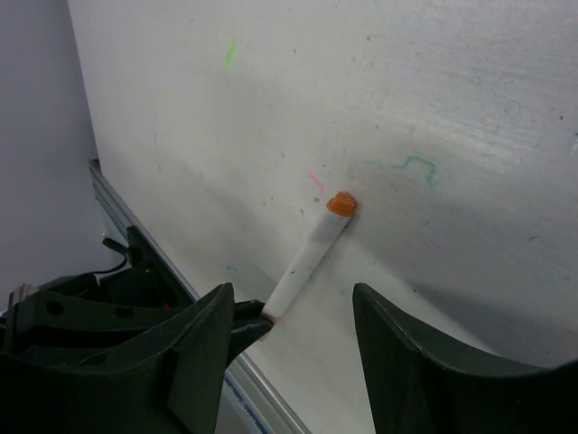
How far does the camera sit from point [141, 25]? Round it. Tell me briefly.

Point [141, 25] appears at a camera distance of 30cm.

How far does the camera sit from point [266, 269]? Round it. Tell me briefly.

Point [266, 269] appears at a camera distance of 25cm.

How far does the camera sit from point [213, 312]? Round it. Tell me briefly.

Point [213, 312] appears at a camera distance of 11cm.

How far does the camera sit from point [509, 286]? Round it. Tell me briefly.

Point [509, 286] appears at a camera distance of 12cm.

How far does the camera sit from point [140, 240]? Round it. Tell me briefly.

Point [140, 240] appears at a camera distance of 47cm.

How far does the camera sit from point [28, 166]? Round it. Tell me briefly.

Point [28, 166] appears at a camera distance of 55cm.

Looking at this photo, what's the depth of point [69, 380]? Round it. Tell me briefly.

Point [69, 380] appears at a camera distance of 4cm.

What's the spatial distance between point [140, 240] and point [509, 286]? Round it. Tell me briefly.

From point [140, 240] to point [509, 286] it is 44cm.

